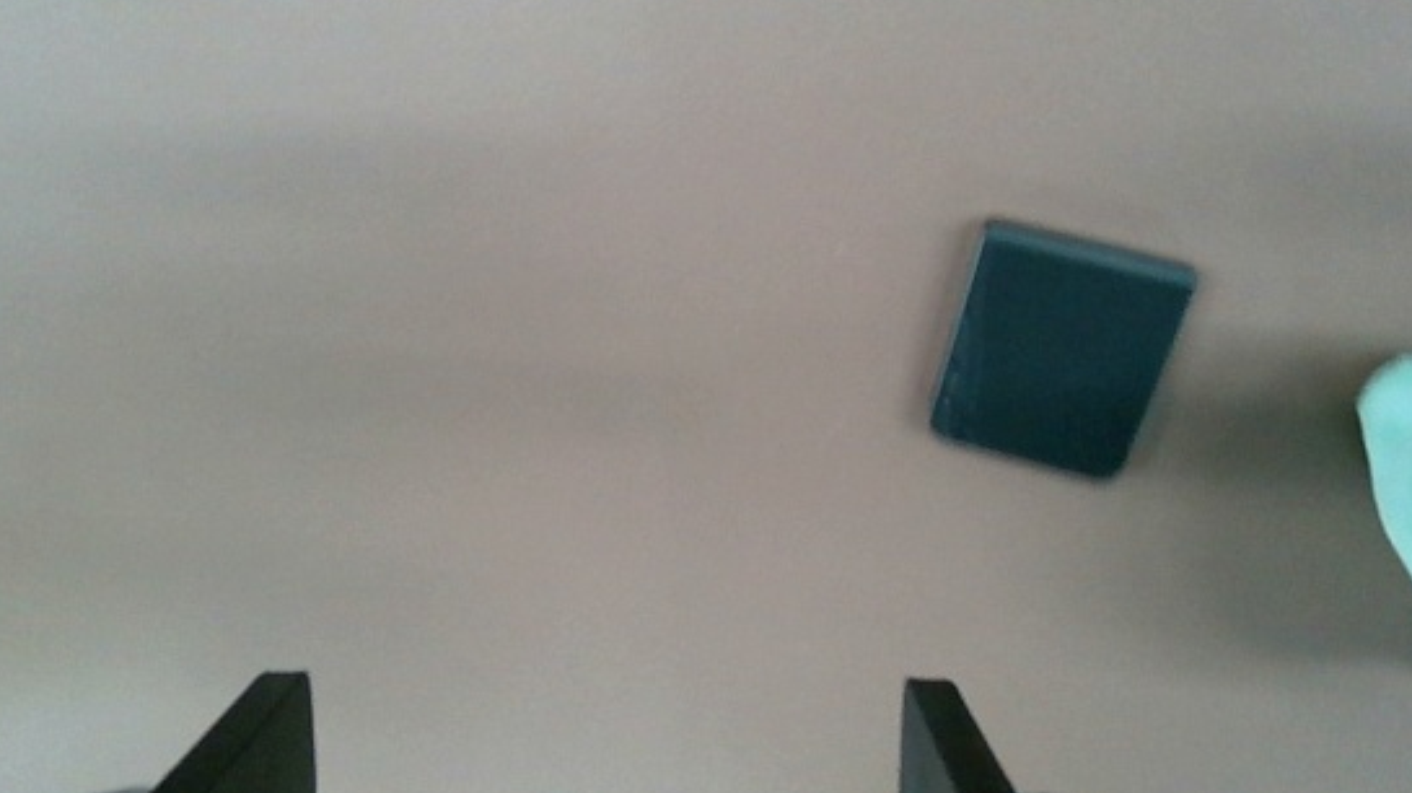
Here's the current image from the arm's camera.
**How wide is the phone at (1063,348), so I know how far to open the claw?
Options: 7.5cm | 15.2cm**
7.5cm

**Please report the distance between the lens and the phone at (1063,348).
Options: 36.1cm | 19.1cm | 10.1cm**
36.1cm

